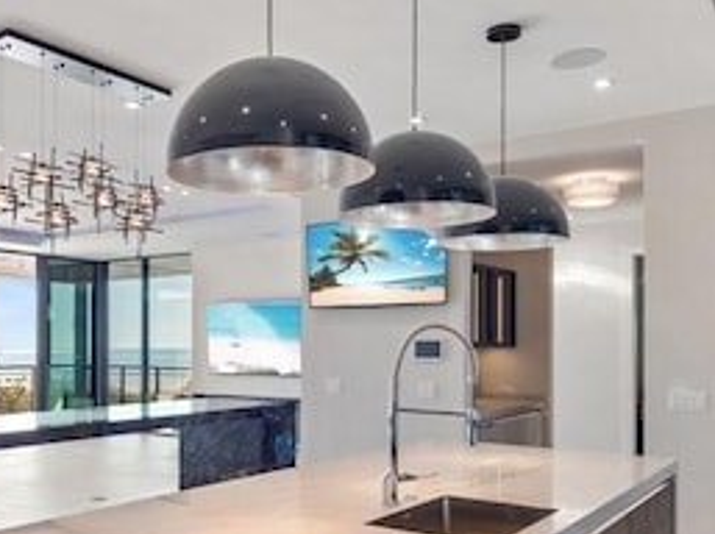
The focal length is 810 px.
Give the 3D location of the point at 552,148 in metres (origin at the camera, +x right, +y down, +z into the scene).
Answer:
(1.31, -0.78, 5.95)

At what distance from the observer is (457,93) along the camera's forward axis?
5.06m

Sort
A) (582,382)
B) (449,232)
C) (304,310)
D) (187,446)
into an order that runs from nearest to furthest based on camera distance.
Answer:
(449,232) → (187,446) → (304,310) → (582,382)

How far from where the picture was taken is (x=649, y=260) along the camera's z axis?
18.1 ft

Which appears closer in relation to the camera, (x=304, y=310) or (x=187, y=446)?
(x=187, y=446)

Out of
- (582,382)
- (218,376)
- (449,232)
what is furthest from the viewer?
(218,376)

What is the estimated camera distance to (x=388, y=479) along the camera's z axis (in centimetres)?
270

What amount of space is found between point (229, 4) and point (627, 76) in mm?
2353

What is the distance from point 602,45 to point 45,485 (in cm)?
612

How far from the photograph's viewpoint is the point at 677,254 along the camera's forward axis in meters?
5.42

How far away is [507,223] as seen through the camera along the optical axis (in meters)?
3.51

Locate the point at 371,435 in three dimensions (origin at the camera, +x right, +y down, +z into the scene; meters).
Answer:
(0.08, 1.34, 6.28)

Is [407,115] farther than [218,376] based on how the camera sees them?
No

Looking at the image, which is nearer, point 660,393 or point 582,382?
point 660,393

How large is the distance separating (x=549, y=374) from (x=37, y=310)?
27.3ft

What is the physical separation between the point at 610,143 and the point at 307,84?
13.4ft

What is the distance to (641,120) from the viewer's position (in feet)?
18.6

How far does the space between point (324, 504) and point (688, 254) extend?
12.1ft

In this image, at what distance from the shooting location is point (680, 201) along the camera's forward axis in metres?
5.46

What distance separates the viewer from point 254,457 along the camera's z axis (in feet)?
17.9

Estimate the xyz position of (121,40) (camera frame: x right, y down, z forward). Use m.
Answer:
(-1.18, -1.10, 4.03)

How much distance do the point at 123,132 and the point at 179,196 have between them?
2.64 metres

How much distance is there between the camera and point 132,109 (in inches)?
207
